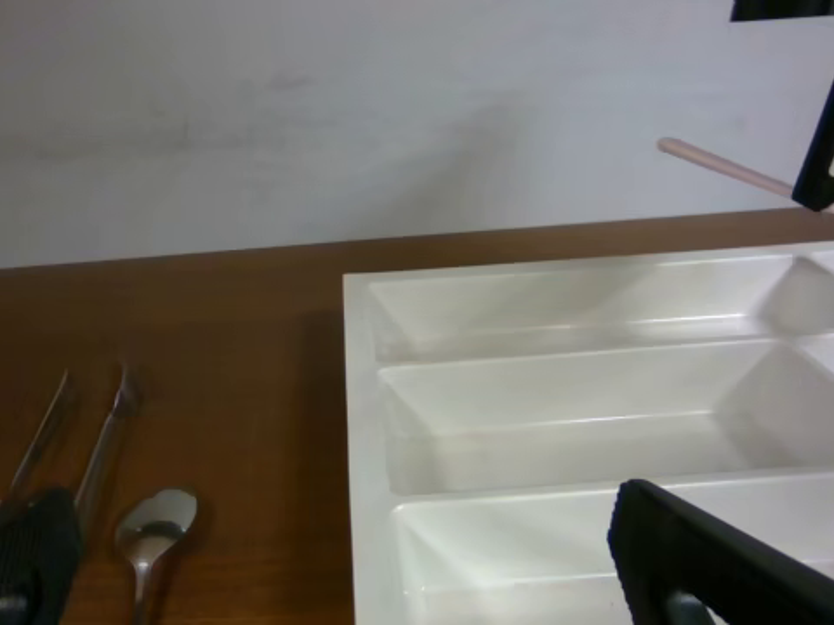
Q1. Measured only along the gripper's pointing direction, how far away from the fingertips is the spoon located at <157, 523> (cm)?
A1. 15.2cm

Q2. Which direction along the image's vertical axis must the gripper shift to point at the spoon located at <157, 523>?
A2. down

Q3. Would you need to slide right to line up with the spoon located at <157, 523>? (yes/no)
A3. no

